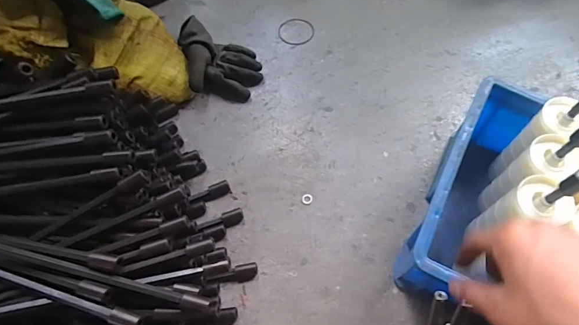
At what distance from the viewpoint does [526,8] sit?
0.736m

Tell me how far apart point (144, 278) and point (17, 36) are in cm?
42.9

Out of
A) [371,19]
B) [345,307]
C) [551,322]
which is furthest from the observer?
[371,19]

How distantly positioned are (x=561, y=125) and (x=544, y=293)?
30.0cm

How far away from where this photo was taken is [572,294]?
18.4 cm

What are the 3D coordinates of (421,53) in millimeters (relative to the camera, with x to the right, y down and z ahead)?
(266, -217, 687)

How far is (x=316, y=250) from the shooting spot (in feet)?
1.726

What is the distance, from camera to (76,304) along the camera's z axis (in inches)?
15.66

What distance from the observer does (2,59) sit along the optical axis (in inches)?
23.40

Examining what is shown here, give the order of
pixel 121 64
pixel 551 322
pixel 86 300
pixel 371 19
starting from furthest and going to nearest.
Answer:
pixel 371 19 > pixel 121 64 > pixel 86 300 > pixel 551 322

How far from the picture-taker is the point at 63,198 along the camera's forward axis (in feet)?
1.504

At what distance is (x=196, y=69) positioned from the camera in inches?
25.25

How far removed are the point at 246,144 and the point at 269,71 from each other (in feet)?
0.528

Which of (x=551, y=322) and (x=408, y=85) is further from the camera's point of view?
(x=408, y=85)

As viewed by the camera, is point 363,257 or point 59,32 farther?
point 59,32

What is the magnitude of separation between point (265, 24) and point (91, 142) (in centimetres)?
43.3

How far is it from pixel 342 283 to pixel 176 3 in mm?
650

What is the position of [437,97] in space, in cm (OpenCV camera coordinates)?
(27.8, -12.2, 63.5)

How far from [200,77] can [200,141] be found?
0.111m

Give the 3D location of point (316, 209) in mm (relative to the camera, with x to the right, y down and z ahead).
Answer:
(46, 74, 555)

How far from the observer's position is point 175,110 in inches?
25.70

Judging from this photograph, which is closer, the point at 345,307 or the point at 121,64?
the point at 345,307

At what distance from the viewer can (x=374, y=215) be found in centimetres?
54.0
